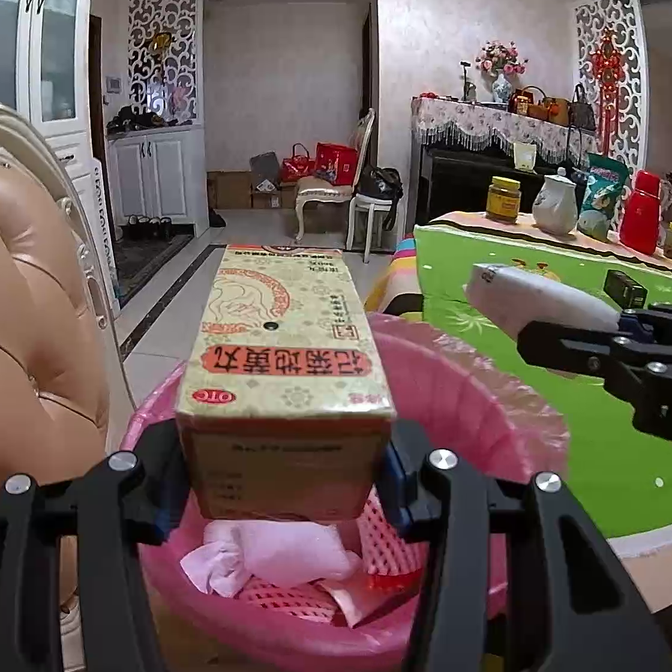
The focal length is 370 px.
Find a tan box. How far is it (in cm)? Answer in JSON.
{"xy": [283, 407], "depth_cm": 7.8}
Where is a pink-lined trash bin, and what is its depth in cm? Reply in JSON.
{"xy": [473, 409], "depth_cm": 22.4}
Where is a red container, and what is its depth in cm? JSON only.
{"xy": [336, 163], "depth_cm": 271.2}
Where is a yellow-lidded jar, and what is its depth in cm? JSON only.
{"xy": [503, 203], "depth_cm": 77.8}
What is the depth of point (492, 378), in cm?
21.7
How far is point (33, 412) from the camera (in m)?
0.223
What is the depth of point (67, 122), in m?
1.284
